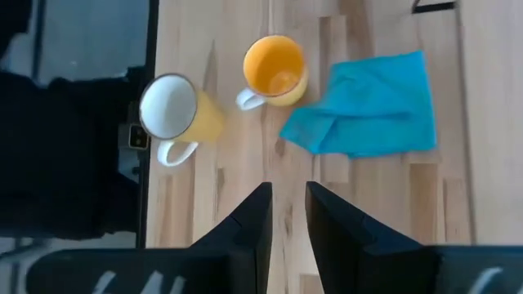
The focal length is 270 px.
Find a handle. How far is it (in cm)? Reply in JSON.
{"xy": [249, 100], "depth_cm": 39.4}
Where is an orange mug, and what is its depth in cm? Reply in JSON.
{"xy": [274, 68], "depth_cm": 41.9}
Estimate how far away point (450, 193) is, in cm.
38.1
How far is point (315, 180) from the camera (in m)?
0.428
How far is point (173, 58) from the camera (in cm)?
51.4
